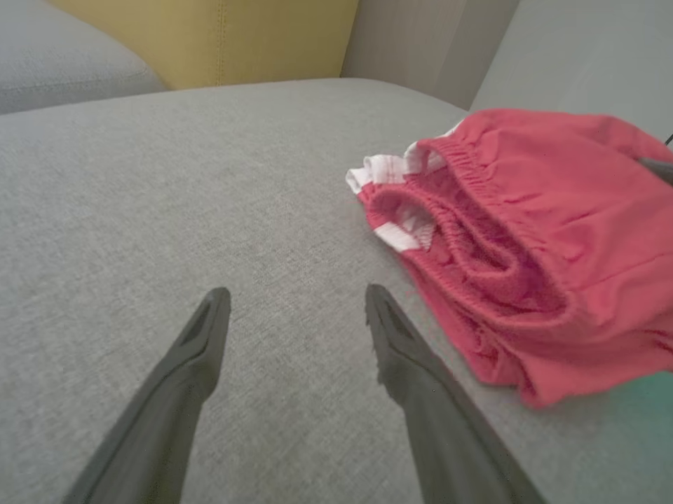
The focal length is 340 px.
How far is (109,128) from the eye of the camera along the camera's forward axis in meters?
0.219

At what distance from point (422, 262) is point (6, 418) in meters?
0.160

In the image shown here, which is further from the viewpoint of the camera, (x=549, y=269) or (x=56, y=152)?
(x=56, y=152)

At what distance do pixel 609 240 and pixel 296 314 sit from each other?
129 mm

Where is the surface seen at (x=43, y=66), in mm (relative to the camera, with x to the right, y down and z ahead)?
(-349, -224, 369)

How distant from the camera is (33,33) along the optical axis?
1.336 ft

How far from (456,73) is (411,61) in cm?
9.3

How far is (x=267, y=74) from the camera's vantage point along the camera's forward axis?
529 millimetres

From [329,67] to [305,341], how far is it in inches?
24.28

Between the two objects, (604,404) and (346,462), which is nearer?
(346,462)

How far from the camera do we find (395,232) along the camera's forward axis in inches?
6.81

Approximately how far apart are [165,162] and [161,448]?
0.181 m

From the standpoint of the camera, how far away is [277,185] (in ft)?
0.691

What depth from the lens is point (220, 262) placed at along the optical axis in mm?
150

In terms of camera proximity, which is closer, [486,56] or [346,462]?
[346,462]

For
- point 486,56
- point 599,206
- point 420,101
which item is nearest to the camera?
point 599,206

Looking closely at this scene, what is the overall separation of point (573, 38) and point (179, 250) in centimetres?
79.0

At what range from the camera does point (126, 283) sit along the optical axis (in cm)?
12.7

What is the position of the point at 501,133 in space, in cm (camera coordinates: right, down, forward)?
(8.6, -6.2, 19.1)

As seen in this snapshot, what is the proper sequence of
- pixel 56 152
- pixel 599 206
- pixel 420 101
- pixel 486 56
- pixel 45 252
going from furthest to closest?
1. pixel 486 56
2. pixel 420 101
3. pixel 56 152
4. pixel 599 206
5. pixel 45 252

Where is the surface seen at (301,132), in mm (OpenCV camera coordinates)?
(-29, -99, 287)

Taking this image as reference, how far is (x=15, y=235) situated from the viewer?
12.8 cm

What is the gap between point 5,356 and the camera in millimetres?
94
